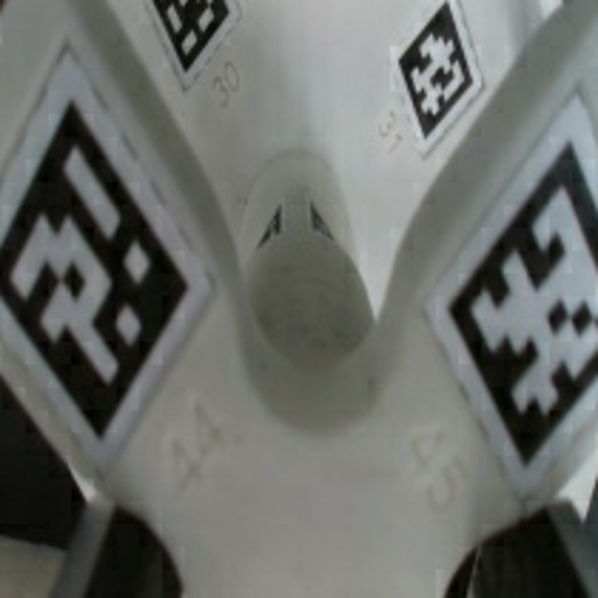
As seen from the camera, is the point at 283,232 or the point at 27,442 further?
the point at 27,442

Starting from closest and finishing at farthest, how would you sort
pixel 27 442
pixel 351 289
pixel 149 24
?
pixel 351 289 < pixel 149 24 < pixel 27 442

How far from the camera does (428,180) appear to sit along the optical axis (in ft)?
0.556

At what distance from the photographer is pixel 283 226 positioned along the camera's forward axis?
4.85 inches

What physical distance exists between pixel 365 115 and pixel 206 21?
0.194 ft

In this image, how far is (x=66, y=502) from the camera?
0.659 feet

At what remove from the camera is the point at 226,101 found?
16.1 centimetres

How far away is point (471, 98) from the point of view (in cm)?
16.2

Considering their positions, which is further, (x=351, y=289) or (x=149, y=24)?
(x=149, y=24)

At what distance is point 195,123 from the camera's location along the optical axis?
0.162 metres

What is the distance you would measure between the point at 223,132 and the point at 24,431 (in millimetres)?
113

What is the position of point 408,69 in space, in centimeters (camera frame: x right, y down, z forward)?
(3.9, -4.6, 16.0)

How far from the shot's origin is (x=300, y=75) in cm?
16.0

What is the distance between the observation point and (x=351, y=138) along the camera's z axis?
0.541ft

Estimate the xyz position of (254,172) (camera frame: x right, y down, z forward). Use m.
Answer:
(-0.016, -0.027, 0.167)

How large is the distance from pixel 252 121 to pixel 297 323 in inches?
3.31

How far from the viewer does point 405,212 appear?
0.172 m

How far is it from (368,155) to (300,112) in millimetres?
27

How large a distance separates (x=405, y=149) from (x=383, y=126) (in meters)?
0.010

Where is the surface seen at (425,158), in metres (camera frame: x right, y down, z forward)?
(0.047, -0.030, 0.167)

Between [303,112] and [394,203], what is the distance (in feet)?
0.131

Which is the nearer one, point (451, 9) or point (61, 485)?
point (451, 9)

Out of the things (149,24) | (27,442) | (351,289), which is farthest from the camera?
(27,442)
